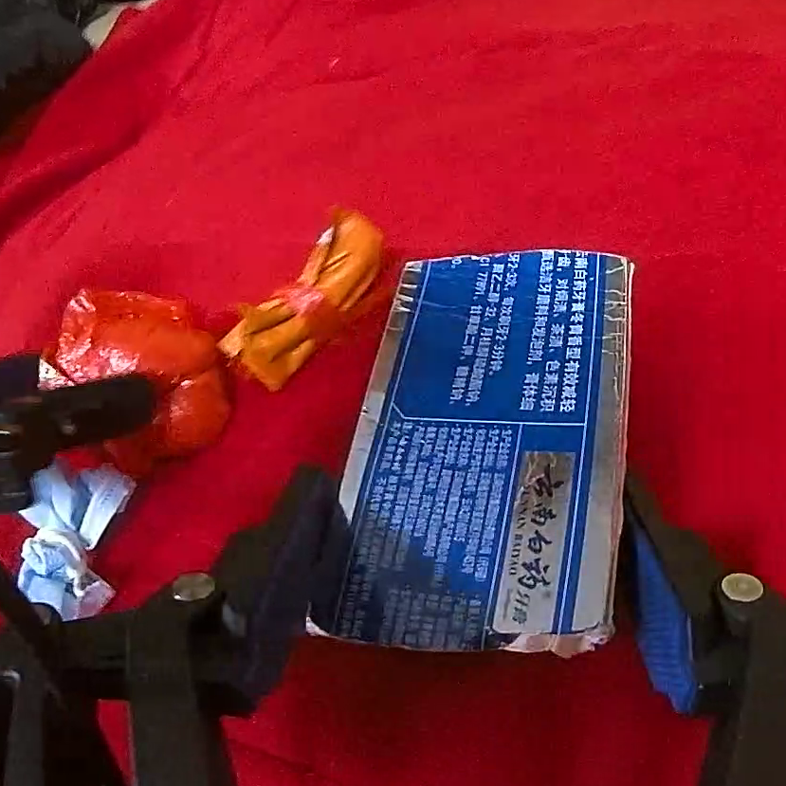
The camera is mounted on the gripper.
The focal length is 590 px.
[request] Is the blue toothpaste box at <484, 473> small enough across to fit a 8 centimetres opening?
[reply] Yes
